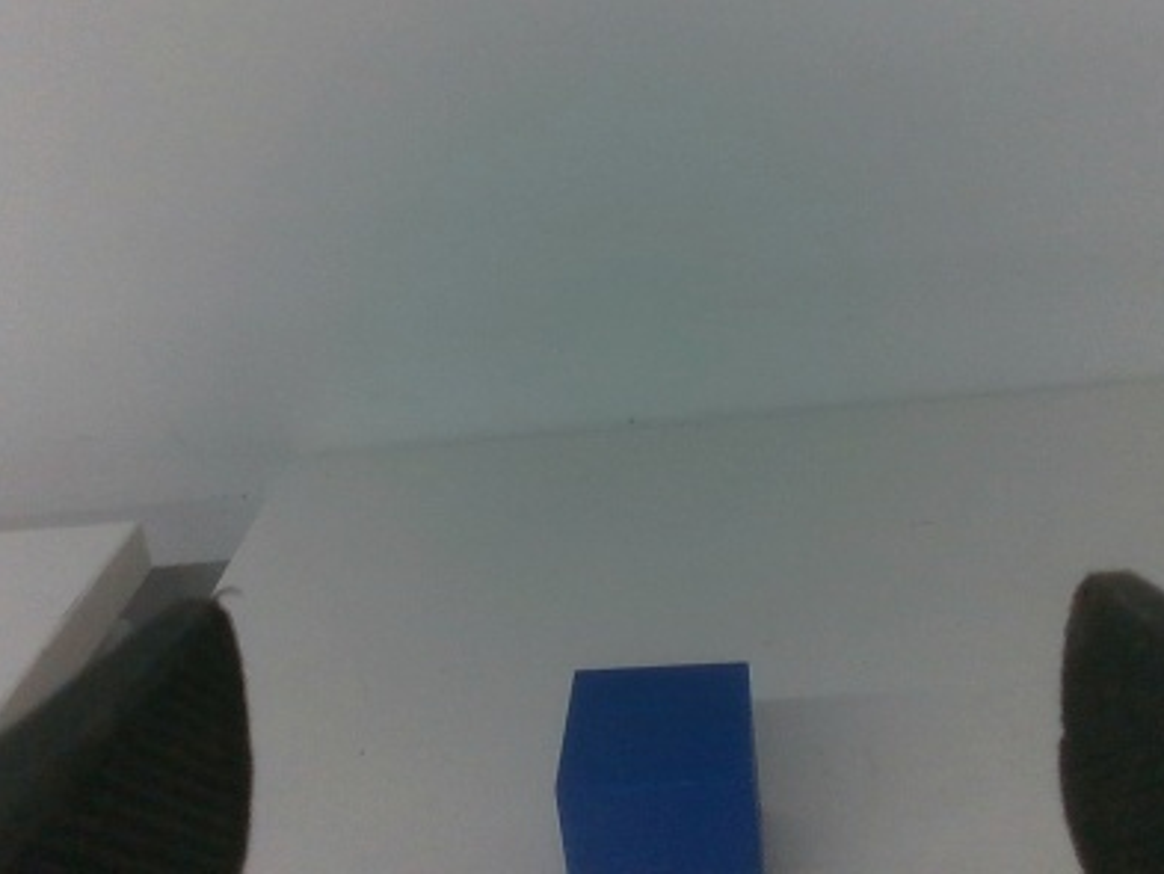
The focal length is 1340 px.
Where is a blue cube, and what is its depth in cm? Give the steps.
Location: (659, 798)
Opposite edges: (561, 768), (753, 768)
Apparent size = 753 - 561 = 192 px
Real size ~ 4.9 cm
Depth = focal length * real size / apparent size = 1340 * 4.9 / 192 = 34.2 cm
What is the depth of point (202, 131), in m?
0.601
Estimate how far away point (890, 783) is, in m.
0.399
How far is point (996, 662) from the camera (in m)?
0.449
